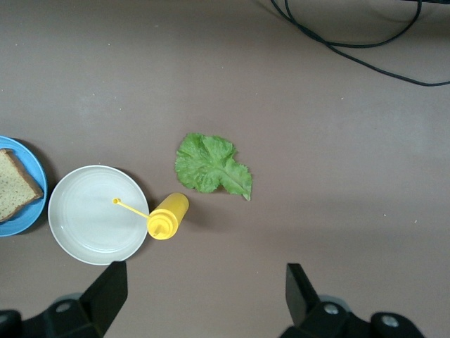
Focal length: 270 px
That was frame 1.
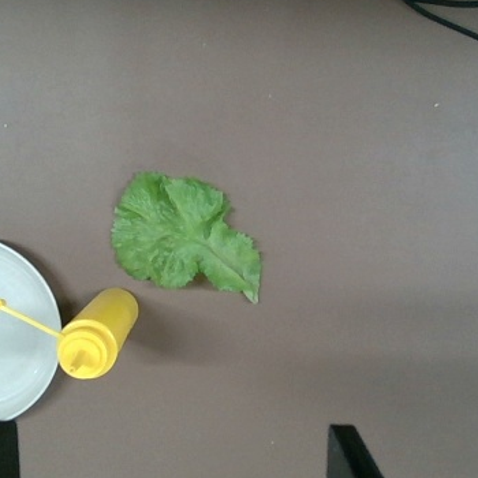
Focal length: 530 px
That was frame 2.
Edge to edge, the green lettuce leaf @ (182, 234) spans 5.8in.
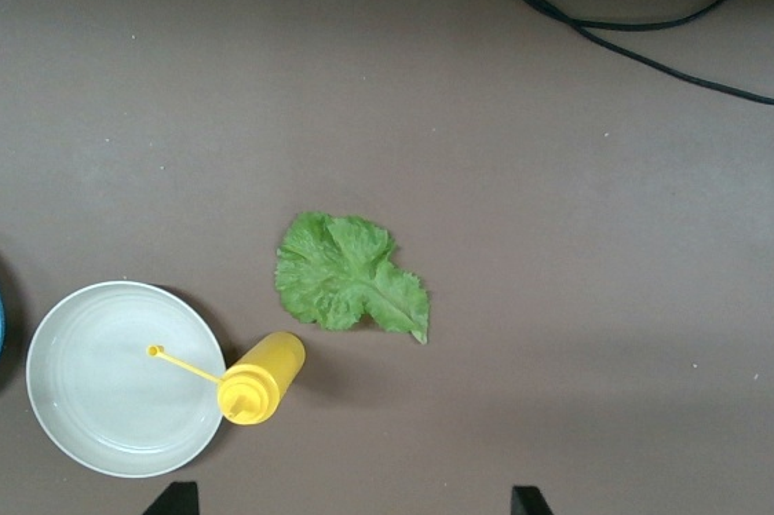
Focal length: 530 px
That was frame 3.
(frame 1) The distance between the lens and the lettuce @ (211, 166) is 21.0in.
